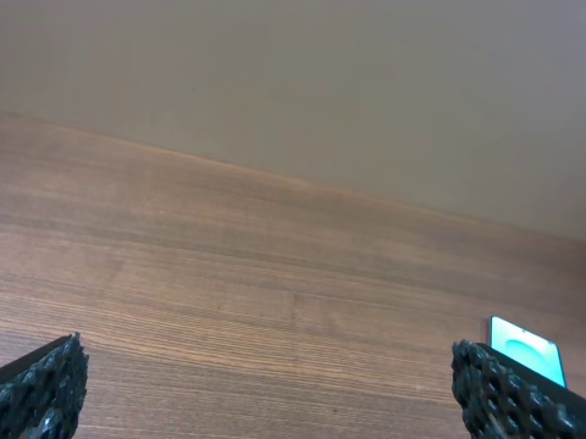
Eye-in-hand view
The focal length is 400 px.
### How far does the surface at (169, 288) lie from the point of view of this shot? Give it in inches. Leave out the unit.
13.6

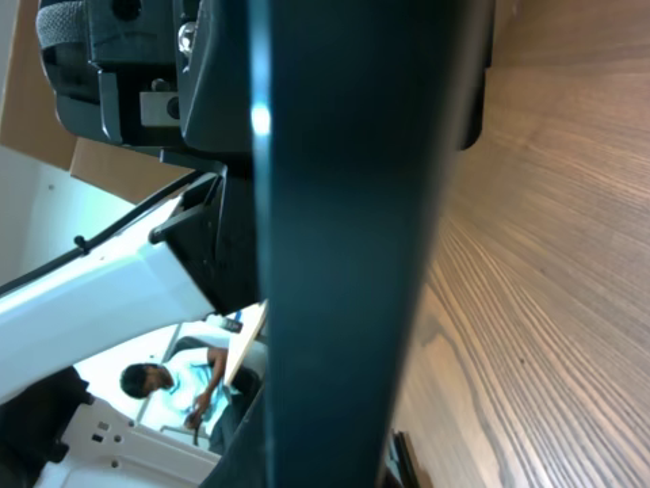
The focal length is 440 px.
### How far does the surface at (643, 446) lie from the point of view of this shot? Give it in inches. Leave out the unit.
11.9

